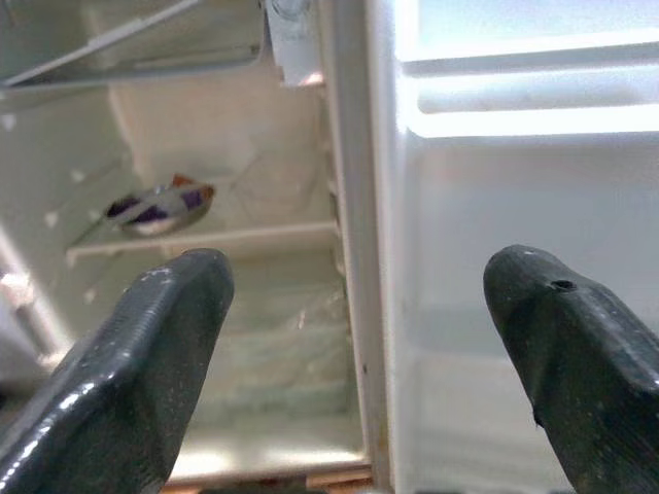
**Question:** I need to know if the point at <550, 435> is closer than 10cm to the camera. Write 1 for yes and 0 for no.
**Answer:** 1

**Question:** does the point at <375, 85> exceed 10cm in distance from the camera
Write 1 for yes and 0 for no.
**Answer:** 1

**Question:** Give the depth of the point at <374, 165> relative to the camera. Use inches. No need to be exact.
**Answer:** About 12in from the camera.

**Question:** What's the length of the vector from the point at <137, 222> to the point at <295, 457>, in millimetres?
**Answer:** Roughly 427mm.

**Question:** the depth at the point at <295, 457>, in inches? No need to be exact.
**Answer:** Roughly 26in.

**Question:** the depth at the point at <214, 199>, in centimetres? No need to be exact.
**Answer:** Its depth is about 68cm.

